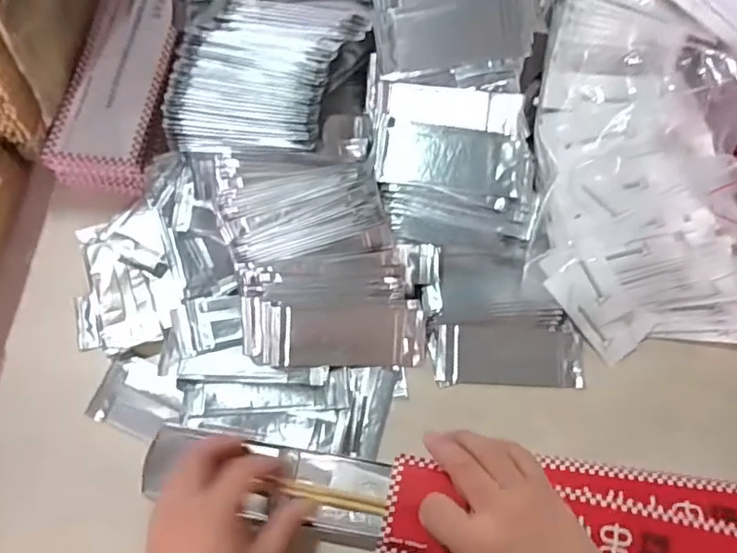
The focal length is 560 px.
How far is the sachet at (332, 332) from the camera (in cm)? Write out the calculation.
Opposite edges: (243, 331), (424, 334)
Physical size ≈ 14.5 cm
Apparent size = sqrt((424 - 243)^2 + (334 - 331)^2) = 181 px
Depth = focal length * physical size / apparent size = 560 * 14.5 / 181 = 44.9 cm
